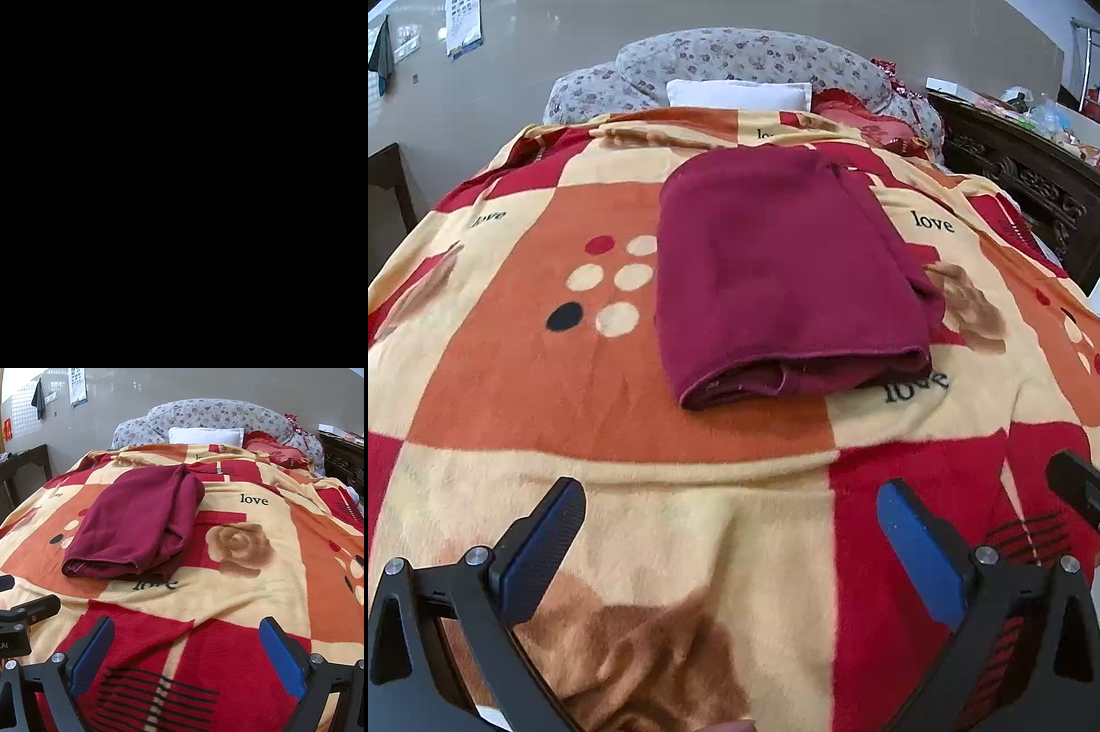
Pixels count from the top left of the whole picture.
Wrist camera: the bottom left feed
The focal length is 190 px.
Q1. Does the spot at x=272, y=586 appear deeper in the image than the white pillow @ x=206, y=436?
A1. nope

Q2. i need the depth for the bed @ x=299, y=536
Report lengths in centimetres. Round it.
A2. 29

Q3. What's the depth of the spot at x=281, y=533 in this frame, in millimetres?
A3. 292

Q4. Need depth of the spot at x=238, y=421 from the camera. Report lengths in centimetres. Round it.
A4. 87

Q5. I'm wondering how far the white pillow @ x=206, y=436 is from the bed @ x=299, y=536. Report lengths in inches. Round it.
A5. 33

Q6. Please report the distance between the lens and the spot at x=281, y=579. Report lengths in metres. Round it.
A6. 0.22

